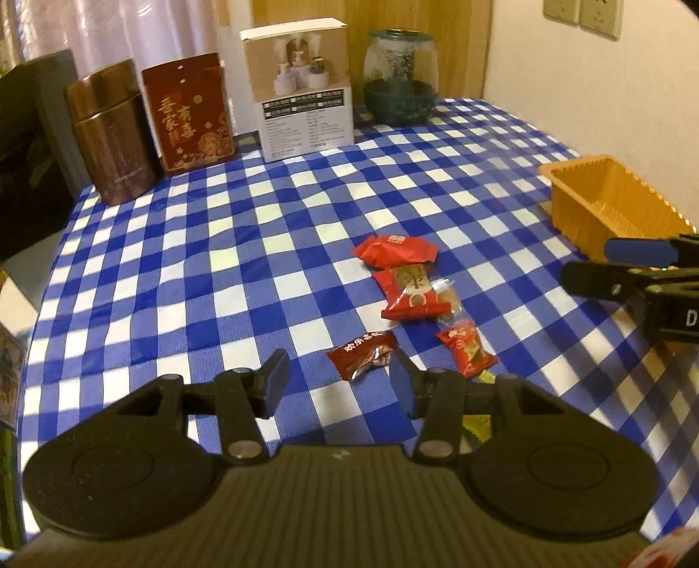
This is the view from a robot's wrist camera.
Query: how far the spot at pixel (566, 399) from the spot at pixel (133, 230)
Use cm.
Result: Approximately 47.2 cm.
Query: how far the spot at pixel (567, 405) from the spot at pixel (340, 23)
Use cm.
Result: Approximately 45.7 cm.
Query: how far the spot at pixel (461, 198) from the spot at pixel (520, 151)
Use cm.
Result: Approximately 21.2 cm.
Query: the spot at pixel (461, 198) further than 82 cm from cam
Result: No.
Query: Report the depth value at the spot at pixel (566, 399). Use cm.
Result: Approximately 18.8 cm.
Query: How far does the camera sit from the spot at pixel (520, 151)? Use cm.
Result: Approximately 45.3 cm.
